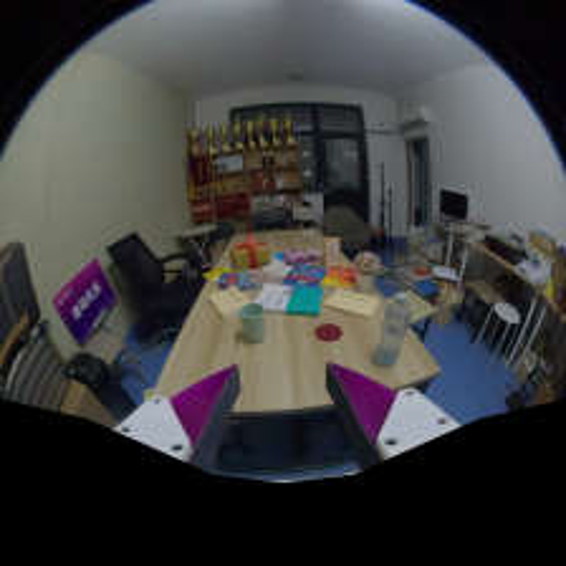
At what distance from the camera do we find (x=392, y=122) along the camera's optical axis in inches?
117.51

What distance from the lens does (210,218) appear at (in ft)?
11.375

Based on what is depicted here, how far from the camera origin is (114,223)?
1514 millimetres

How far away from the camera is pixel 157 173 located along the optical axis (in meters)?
2.180

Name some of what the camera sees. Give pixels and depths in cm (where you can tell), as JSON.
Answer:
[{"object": "grey-green cup", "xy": [253, 322], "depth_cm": 64.0}, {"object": "purple display screen", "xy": [87, 304]}, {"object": "long wooden table", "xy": [291, 370], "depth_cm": 57.5}, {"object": "clear bottle-like container", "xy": [390, 332]}, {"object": "monitor", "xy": [456, 208], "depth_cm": 209.9}]

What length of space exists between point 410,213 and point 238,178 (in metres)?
3.341

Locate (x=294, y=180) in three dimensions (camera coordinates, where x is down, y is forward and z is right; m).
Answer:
(-1.668, 3.380, 0.164)

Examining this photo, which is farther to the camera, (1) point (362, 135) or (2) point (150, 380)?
(1) point (362, 135)

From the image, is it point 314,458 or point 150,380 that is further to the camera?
point 150,380

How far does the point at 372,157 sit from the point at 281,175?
1.756 metres

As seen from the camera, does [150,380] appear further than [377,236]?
No

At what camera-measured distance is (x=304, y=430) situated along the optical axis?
983 mm

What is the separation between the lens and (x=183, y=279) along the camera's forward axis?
196.6cm

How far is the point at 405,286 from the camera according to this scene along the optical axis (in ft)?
7.212

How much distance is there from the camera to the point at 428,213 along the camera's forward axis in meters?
3.360

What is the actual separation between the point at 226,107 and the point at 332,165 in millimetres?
2189

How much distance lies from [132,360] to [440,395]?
221.1cm

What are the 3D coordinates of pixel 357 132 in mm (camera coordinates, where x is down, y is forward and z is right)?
(-2690, 3142, 1319)
